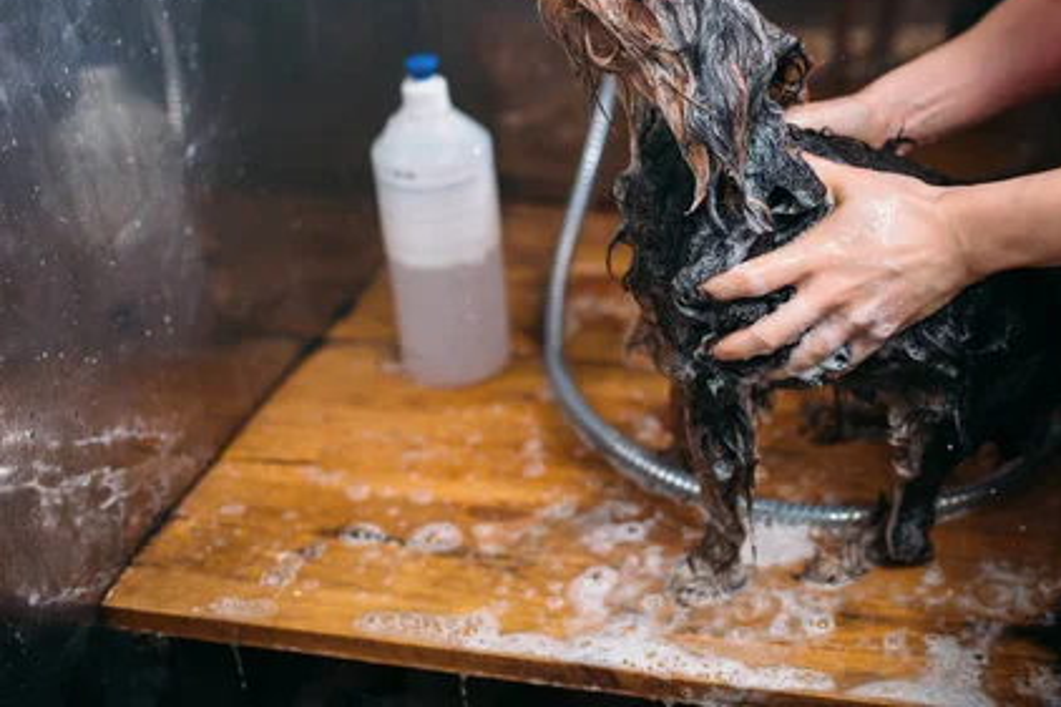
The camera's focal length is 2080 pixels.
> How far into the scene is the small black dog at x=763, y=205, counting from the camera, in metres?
roughly 1.267 m
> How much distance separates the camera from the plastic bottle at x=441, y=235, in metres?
roughly 1.662 m
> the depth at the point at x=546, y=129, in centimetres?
roughly 192.8 cm
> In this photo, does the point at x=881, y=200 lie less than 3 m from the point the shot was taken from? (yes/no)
yes
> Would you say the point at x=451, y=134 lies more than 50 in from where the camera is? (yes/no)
yes
